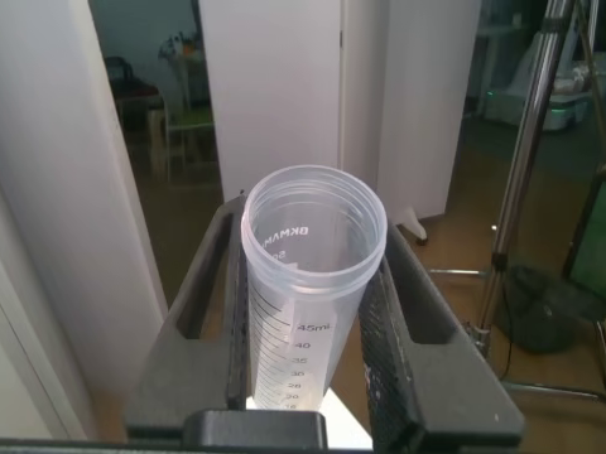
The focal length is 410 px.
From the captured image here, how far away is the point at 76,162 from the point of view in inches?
30.69

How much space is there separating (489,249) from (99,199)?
5.299 feet

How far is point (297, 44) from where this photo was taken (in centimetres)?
114.3

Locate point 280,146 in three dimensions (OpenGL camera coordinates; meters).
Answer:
(-0.072, 0.250, -1.284)

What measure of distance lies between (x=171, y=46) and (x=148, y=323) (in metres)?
2.55

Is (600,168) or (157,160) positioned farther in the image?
(157,160)

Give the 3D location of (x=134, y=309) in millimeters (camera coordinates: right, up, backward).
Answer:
(-413, -203, -968)

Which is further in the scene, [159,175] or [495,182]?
[159,175]

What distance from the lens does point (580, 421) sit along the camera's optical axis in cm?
115.7

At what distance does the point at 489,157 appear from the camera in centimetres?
273.0

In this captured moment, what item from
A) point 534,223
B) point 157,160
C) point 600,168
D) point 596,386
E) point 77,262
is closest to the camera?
point 77,262

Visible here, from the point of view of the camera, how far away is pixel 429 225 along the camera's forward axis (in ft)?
6.66

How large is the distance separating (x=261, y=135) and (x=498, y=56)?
266.1 cm

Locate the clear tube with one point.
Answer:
[306,290]

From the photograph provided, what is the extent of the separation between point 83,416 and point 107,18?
2.73 metres

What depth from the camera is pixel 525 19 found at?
9.965 feet

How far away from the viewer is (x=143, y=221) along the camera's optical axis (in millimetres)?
877

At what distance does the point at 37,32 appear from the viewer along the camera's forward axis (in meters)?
0.67
